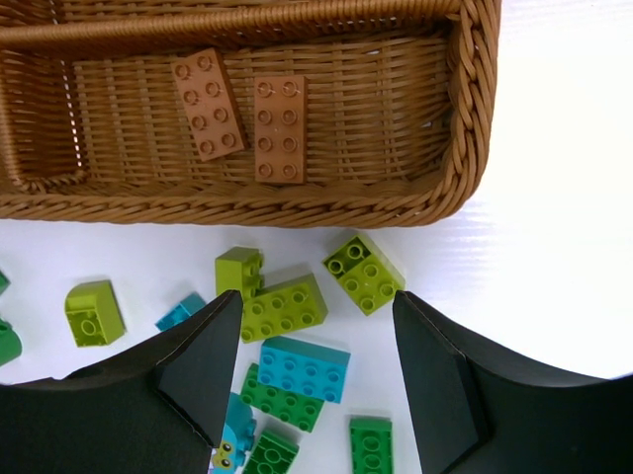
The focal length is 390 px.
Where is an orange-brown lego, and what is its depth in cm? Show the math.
Position in the image: (201, 76)
Endpoints: (193, 55), (226, 154)
Span in the image = sqrt((226 - 193)**2 + (154 - 55)**2) = 104 px
Physical span ~ 6.3 cm
Distance from the camera = focal length * physical span / span in the image = 390 * 6.3 / 104 = 23.6 cm
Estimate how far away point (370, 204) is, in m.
0.195
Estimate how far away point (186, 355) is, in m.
0.087
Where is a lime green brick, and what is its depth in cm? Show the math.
Position in the image: (93, 315)
Endpoints: (84, 284), (102, 345)
Span in the image = sqrt((102 - 84)**2 + (345 - 284)**2) = 64 px
Physical span ~ 5.1 cm
Distance from the camera = focal length * physical span / span in the image = 390 * 5.1 / 64 = 31.1 cm
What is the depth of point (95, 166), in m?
0.283
